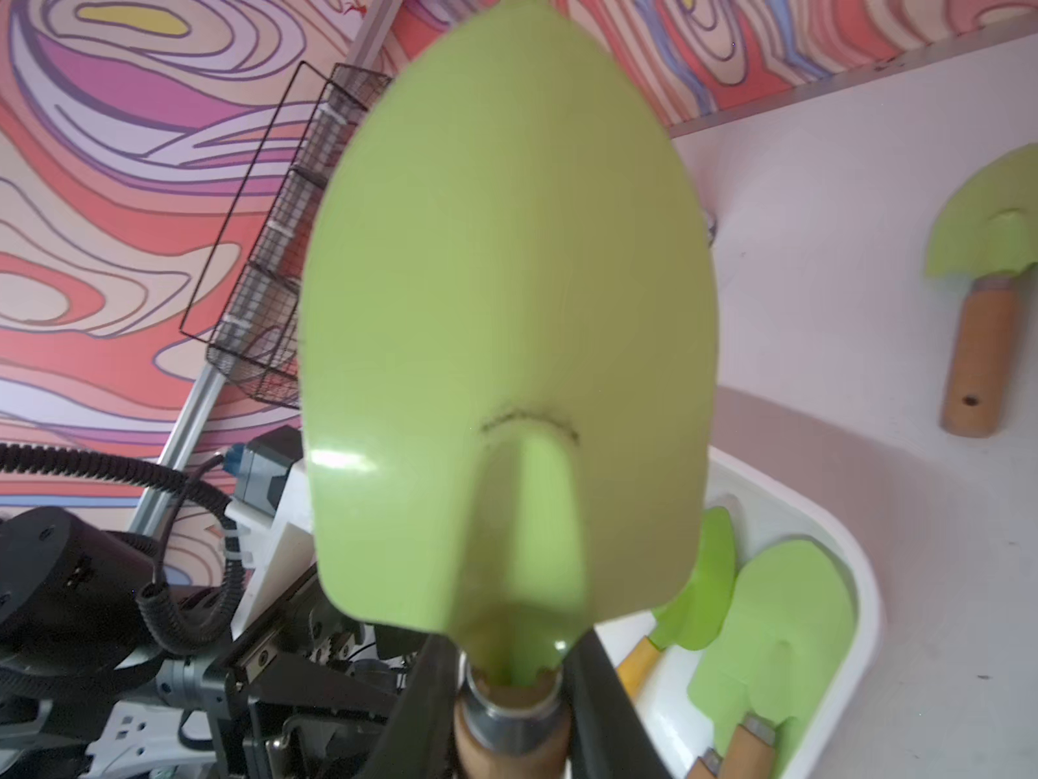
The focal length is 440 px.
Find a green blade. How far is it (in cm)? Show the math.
Location: (689, 618)
Endpoints: (674, 643), (733, 531)
Size in the image = sqrt((733 - 674)**2 + (643 - 531)**2) = 127 px
True size ~ 9.1 cm
Depth = focal length * true size / size in the image = 440 * 9.1 / 127 = 31.5 cm
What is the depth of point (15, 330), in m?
0.497
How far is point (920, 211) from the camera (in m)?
0.318
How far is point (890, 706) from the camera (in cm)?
23.8
